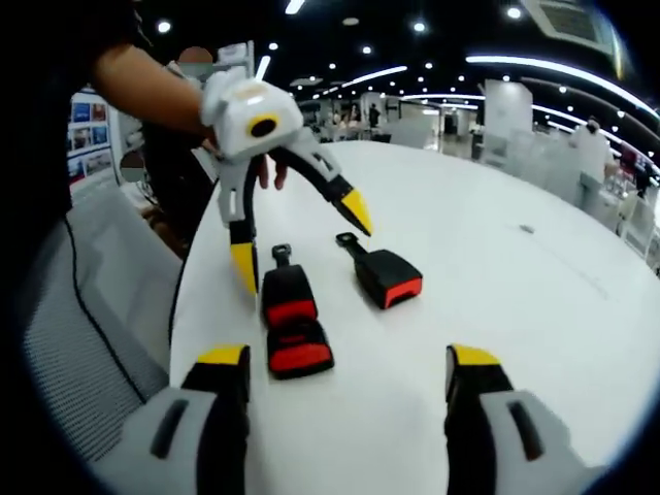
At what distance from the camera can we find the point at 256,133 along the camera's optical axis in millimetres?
144

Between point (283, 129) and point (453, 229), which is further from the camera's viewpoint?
point (453, 229)

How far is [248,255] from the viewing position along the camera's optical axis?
0.195 meters

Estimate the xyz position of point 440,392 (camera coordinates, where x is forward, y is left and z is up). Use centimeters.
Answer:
(13.2, -8.2, -11.0)

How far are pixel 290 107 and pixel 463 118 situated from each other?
5.768 meters

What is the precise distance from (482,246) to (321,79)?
634.4 cm

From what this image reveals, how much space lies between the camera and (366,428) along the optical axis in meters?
0.117

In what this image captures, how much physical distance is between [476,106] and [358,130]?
313.6 centimetres

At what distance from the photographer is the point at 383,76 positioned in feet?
13.967

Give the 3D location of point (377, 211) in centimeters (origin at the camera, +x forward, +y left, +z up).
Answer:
(40.7, -7.9, 7.8)

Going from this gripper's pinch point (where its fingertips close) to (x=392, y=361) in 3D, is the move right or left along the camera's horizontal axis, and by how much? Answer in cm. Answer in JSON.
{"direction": "right", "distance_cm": 4.3}

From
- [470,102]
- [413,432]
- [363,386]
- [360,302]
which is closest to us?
[413,432]

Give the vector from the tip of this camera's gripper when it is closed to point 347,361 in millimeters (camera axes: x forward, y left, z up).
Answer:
(42, -5, -30)

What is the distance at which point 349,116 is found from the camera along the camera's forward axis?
16.601ft

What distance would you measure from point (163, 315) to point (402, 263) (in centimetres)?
30.5

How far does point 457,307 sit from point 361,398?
0.450 feet

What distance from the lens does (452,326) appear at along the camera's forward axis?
0.603 feet

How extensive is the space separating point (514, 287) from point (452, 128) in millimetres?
5723

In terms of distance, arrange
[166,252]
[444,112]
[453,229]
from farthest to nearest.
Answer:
1. [444,112]
2. [453,229]
3. [166,252]

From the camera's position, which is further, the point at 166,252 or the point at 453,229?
the point at 453,229

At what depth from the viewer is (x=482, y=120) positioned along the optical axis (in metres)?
3.346

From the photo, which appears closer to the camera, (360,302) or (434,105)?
(360,302)

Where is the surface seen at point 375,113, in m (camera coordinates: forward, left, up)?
(4.873, -1.037, 3.676)

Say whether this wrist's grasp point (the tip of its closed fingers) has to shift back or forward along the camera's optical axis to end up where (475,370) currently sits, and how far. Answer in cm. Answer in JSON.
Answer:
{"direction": "back", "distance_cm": 2.8}

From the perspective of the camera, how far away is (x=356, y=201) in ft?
0.696

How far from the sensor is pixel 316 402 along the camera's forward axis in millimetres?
137

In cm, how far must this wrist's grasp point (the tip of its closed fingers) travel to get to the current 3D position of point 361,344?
6.1
